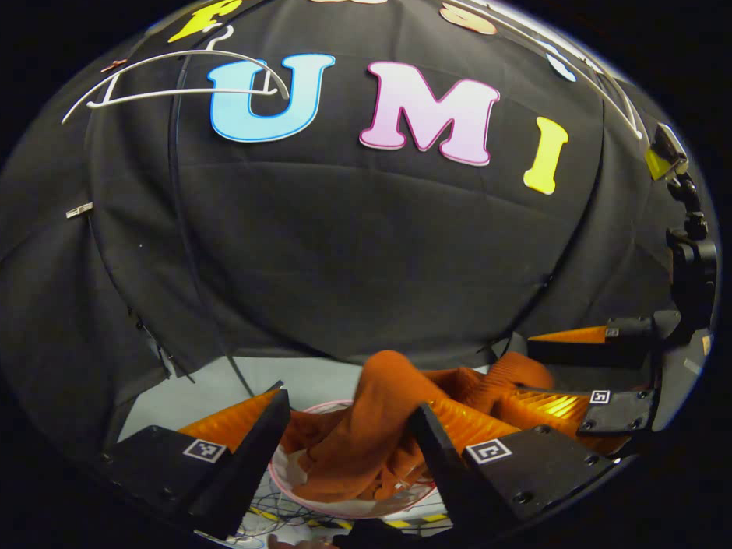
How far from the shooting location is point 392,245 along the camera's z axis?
68.9cm

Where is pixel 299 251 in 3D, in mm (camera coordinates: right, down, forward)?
(-188, -73, 685)

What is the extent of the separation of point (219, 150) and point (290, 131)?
0.192 metres

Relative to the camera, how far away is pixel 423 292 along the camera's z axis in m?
0.809

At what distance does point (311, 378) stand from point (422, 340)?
1.675ft

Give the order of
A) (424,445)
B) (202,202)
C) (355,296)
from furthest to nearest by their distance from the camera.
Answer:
(355,296)
(202,202)
(424,445)

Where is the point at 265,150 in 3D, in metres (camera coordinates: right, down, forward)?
(-0.231, -0.333, 0.484)

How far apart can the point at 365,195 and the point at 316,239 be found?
0.190 m

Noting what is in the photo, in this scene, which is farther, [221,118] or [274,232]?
[274,232]

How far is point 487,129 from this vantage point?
0.472m

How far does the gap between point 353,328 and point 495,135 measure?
863mm

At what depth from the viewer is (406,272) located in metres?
0.753

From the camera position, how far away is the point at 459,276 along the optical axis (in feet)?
2.520

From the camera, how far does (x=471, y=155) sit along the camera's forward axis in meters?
0.520

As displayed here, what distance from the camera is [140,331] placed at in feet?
2.262

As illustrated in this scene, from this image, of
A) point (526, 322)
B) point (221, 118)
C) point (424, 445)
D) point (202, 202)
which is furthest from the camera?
point (526, 322)

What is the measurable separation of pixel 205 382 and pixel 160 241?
0.816 metres

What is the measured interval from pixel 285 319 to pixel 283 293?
0.152m

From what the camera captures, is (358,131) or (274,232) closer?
(358,131)

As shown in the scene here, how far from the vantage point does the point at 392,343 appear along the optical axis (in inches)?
39.15

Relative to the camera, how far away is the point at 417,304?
848mm

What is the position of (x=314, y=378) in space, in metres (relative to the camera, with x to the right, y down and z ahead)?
(-0.215, 0.509, 0.976)

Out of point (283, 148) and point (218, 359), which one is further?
point (218, 359)
